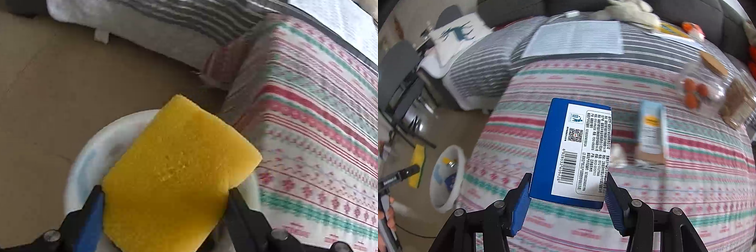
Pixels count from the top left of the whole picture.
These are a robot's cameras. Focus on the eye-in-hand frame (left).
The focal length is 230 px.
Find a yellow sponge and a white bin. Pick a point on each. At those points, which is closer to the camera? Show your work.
Yellow sponge: pixel (174, 189), depth: about 10.8 cm
White bin: pixel (85, 167), depth: about 22.1 cm
Compare the depths: 10.8 < 22.1
Closer: yellow sponge
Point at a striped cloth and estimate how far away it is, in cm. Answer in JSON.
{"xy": [323, 137], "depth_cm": 25.7}
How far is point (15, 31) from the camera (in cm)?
63.7
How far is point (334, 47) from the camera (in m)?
0.344
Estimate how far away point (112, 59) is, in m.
0.639
